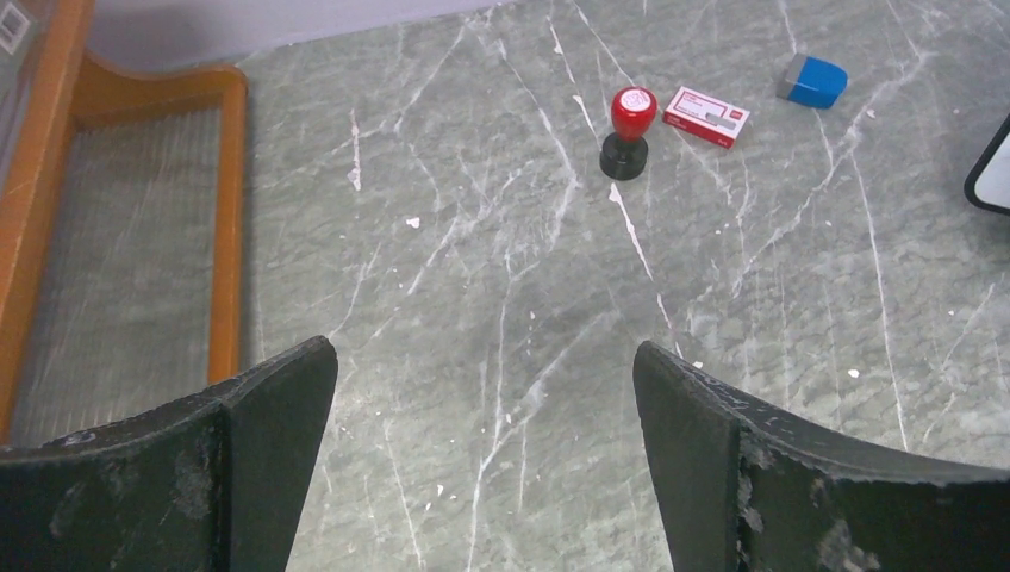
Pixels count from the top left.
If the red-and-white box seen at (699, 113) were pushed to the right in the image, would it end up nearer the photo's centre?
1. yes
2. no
2. no
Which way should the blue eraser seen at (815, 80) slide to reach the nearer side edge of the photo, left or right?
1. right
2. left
1. right
